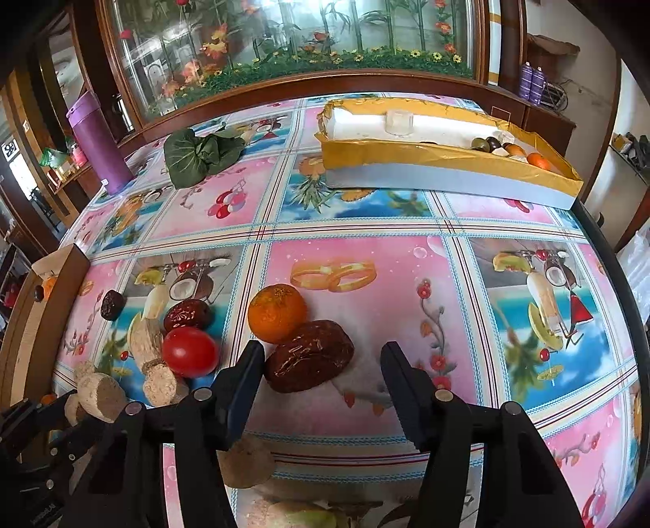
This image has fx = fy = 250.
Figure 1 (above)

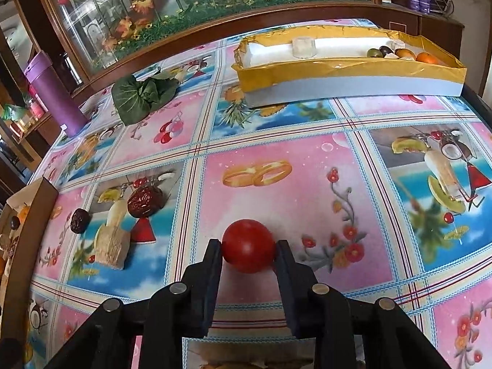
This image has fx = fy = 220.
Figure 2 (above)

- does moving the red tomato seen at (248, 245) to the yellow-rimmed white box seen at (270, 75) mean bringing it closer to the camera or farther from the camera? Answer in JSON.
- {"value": "farther"}
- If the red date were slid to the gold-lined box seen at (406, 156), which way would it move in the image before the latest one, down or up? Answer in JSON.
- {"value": "up"}
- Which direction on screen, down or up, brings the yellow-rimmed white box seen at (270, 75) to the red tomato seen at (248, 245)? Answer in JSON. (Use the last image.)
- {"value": "down"}
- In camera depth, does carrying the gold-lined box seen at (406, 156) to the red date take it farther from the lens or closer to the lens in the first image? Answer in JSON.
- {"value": "closer"}
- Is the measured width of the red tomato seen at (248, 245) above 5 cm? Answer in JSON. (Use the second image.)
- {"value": false}
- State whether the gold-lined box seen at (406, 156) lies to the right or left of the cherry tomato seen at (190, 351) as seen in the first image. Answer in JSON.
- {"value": "right"}
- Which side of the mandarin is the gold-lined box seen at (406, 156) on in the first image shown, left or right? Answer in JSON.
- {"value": "right"}
